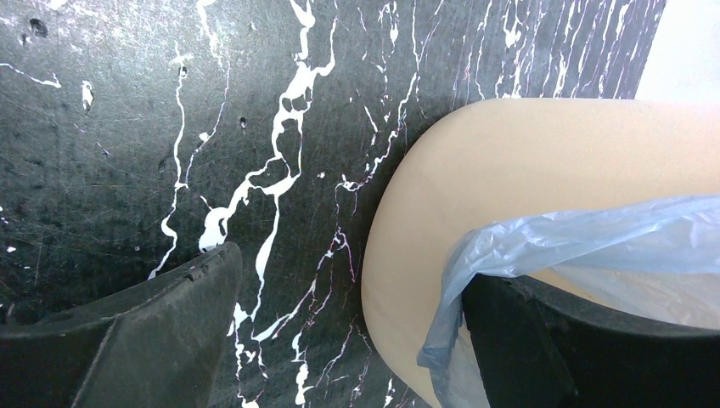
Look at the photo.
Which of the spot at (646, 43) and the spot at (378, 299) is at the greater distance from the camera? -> spot at (646, 43)
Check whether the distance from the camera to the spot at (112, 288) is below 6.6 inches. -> yes
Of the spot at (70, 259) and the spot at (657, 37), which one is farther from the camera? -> spot at (657, 37)
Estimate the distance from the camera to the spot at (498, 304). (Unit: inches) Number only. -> 4.2
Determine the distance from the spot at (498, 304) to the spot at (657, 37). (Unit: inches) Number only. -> 30.7
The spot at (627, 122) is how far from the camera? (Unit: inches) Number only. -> 5.7
